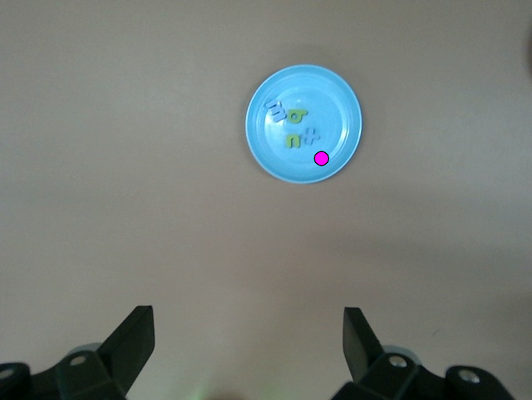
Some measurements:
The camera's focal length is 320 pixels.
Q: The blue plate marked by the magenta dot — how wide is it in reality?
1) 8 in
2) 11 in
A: 1) 8 in
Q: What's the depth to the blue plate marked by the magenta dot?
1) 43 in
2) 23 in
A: 2) 23 in
